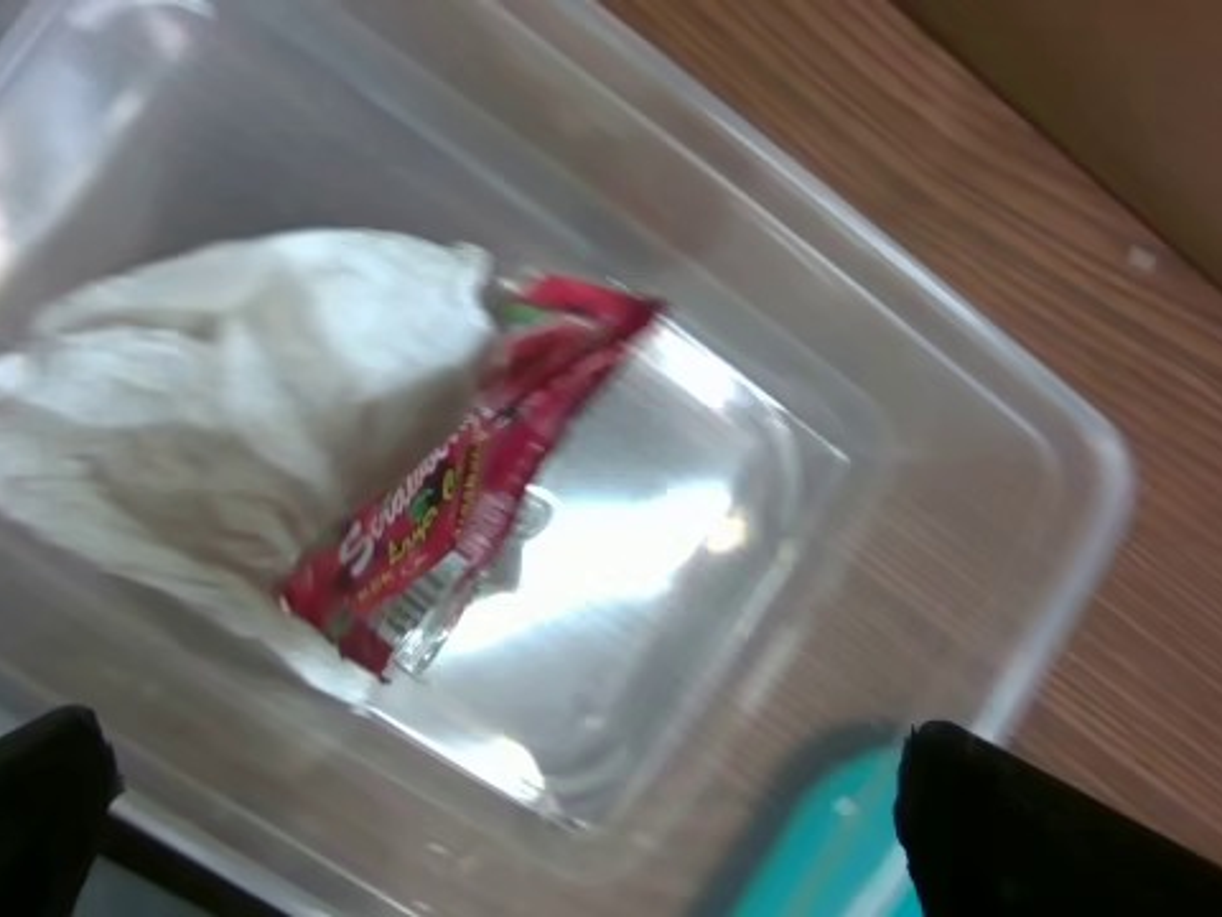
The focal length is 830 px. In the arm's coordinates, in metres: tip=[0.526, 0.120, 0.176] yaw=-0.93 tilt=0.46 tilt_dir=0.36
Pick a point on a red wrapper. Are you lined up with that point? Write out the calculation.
Red wrapper: pixel (383, 587)
Going straight down, the gripper lands at: (434, 571)
Error right in the picture ≈ -0.014 m
Error up in the picture ≈ -0.003 m
Picture right, in the arm's axes = (cos(yaw), sin(yaw)) = (cos(-0.93), sin(-0.93)) = (0.598, -0.802)
Picture up, in the arm's axes = (-sin(yaw), cos(yaw)) = (0.802, 0.598)
Move = error right × picture right + error up × picture up = -0.014 × (0.598, -0.802) + (-0.003) × (0.802, 0.598) = (-0.011, 0.009) m
New position = tip + move = (0.526, 0.120) + (-0.011, 0.009) = (0.515, 0.129) m
Length of the move = √((-0.011)² + 0.009²) = 0.014 m
Lined up (within 0.02 m)? 0.014 < 0.02, so yes
